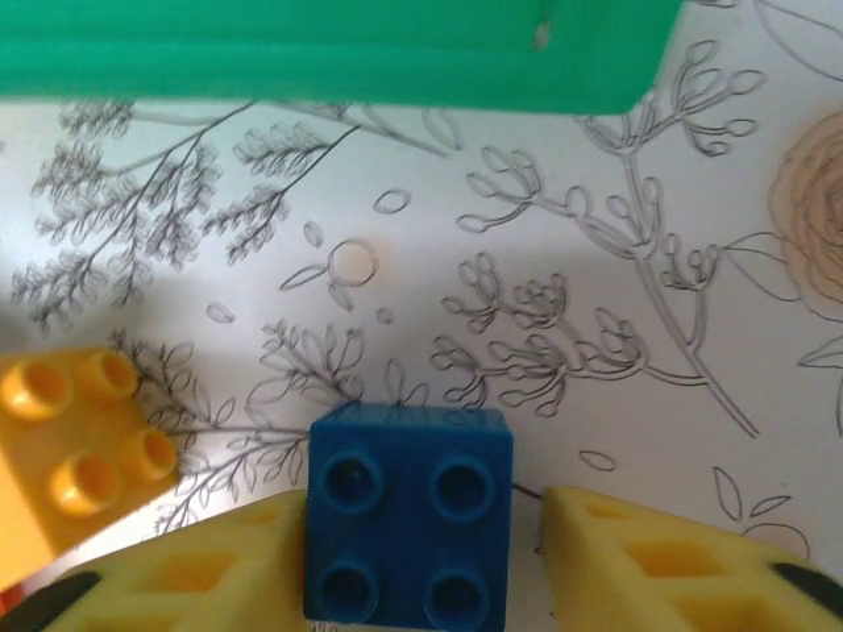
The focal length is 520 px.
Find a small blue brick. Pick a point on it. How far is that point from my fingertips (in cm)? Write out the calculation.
Where the fingertips would meet: at (431, 511), depth ≈ 9.3 cm
Small blue brick: at (408, 527), depth ≈ 8.0 cm
Ahead = object depth - fingertip depth = 8.0 - 9.3 = -1.3 cm
Right of the fingertips ≈ -0.4 cm
Down from the fingertips ≈ -0.3 cm
Distance = sqrt(ahead^2 + right^2 + down^2) = sqrt((-1.3)^2 + (-0.4)^2 + (-0.3)^2) = 1.4 cm
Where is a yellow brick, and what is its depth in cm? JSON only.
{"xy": [73, 448], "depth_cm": 7.9}
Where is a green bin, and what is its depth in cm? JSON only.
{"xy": [329, 53], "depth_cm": 6.5}
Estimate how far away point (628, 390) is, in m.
0.095
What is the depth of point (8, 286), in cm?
10.3
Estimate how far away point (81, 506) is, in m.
0.074
